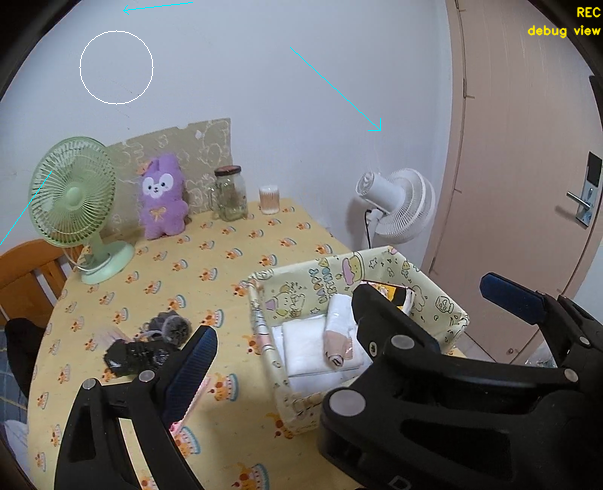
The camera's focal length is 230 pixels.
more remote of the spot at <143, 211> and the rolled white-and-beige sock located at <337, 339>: spot at <143, 211>
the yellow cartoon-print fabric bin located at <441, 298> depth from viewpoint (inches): 9
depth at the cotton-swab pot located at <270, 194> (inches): 24
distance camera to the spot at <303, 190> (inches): 31
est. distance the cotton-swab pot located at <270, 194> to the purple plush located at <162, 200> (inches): 11
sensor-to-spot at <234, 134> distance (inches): 23
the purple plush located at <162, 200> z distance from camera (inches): 19
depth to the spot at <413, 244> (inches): 48
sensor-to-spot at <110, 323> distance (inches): 11
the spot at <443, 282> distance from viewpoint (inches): 48
